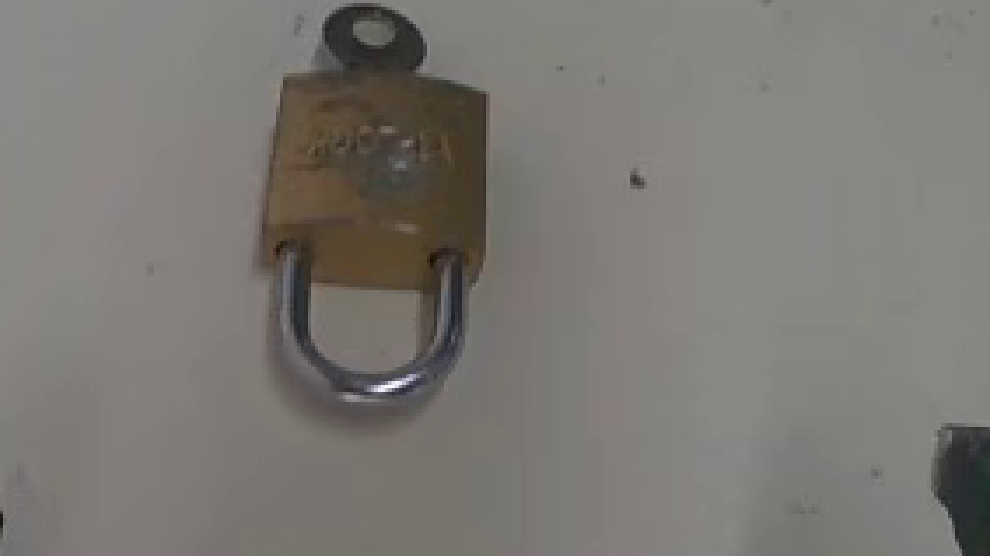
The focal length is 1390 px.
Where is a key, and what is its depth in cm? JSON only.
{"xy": [369, 40], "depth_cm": 16.7}
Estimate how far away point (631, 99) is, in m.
0.17
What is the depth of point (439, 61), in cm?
17.0
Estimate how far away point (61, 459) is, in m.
0.14
